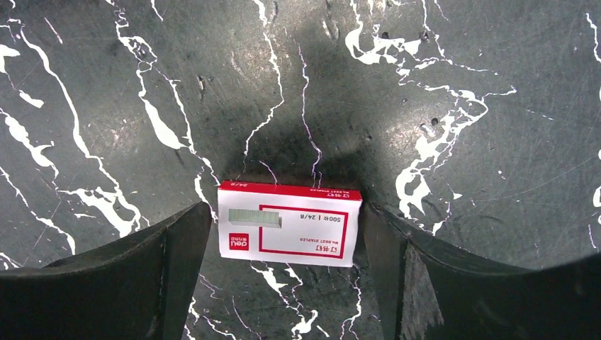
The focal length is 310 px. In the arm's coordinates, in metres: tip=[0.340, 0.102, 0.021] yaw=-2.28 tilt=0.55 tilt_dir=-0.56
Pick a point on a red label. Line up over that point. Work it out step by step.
Red label: pixel (239, 239)
Spot straight below the gripper: (284, 209)
Offset right in the image ≈ -0.023 m
Offset up in the image ≈ -0.017 m
Image right, in the arm's axes = (cos(yaw), sin(yaw)) = (cos(-2.28), sin(-2.28)) = (-0.651, -0.759)
Image up, in the arm's axes = (-sin(yaw), cos(yaw)) = (0.759, -0.651)
Move = offset right × image right + offset up × image up = -0.023 × (-0.651, -0.759) + (-0.017) × (0.759, -0.651) = (0.002, 0.029) m
Target = tip + move = (0.340, 0.102) + (0.002, 0.029) = (0.342, 0.131) m
Length of the move = √(0.002² + 0.029²) = 0.029 m
Already lined up (within 0.02 m)? 0.029 ≥ 0.02, so no
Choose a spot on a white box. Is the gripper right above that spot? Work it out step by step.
White box: pixel (305, 235)
Spot straight below the gripper: (284, 209)
Offset right in the image ≈ 0.010 m
Offset up in the image ≈ -0.014 m
Image right, in the arm's axes = (cos(yaw), sin(yaw)) = (cos(-2.28), sin(-2.28)) = (-0.651, -0.759)
Image up, in the arm's axes = (-sin(yaw), cos(yaw)) = (0.759, -0.651)
Move = offset right × image right + offset up × image up = 0.010 × (-0.651, -0.759) + (-0.014) × (0.759, -0.651) = (-0.017, 0.002) m
Target = tip + move = (0.340, 0.102) + (-0.017, 0.002) = (0.323, 0.104) m
Length of the move = √((-0.017)² + 0.002²) = 0.017 m
Lined up (within 0.02 m)? 0.017 < 0.02, so yes
